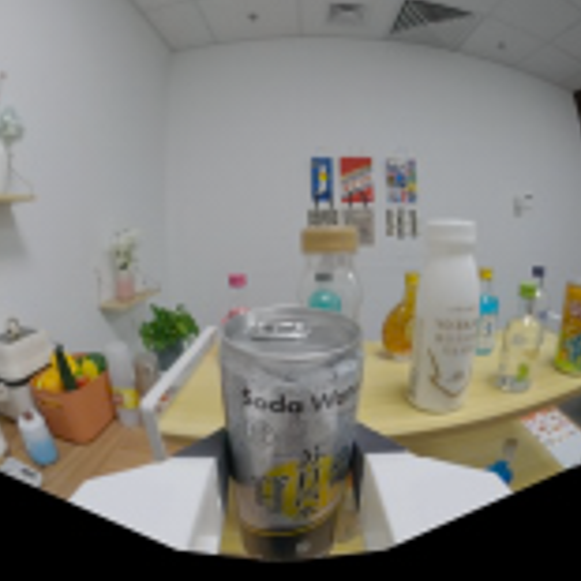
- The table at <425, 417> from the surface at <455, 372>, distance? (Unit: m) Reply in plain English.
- About 0.04 m apart.
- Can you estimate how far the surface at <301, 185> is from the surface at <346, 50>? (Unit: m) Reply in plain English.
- That's roughly 1.04 m.
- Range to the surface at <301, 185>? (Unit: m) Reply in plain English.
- Depth: 1.95 m.
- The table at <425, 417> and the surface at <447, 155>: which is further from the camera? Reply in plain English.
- That's the surface at <447, 155>.
